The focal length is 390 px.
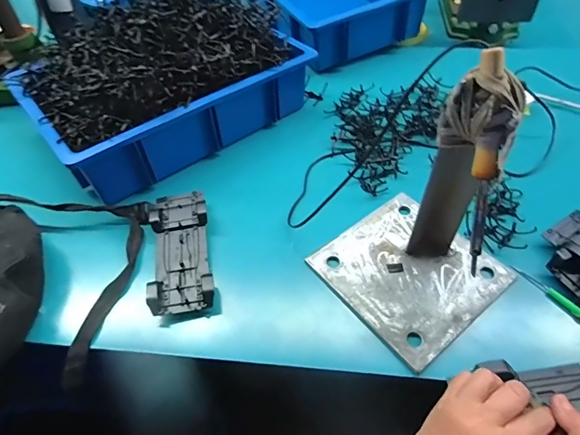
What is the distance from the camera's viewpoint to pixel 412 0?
80.8 cm

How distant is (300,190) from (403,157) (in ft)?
0.615

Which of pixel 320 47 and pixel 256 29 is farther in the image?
pixel 320 47

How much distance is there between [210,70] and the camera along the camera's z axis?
1.975ft

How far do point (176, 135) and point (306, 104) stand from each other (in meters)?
0.290

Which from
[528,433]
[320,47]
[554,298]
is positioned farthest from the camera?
[320,47]

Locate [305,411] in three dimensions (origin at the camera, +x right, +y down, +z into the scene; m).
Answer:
(0.023, 0.290, 0.582)

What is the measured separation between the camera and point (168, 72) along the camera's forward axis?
58.4cm

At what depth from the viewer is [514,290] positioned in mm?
502

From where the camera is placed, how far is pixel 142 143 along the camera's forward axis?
57.2 cm

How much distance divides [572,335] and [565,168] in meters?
0.352

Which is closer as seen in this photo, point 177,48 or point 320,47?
point 177,48

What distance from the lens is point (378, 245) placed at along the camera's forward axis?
1.768ft

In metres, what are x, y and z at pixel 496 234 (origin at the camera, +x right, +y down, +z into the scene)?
(0.291, 0.024, 0.545)

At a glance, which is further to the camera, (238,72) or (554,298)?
(238,72)

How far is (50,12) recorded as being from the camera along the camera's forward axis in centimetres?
78.6

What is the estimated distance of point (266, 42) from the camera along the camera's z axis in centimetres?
65.6

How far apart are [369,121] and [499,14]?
42.3 cm

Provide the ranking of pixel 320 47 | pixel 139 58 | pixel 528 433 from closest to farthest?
pixel 528 433
pixel 139 58
pixel 320 47

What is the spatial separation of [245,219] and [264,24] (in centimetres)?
33.9

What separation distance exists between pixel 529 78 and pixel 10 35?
0.997 m

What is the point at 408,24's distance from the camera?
2.797 feet

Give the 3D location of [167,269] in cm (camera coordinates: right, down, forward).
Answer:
(-16.2, 6.9, 51.8)
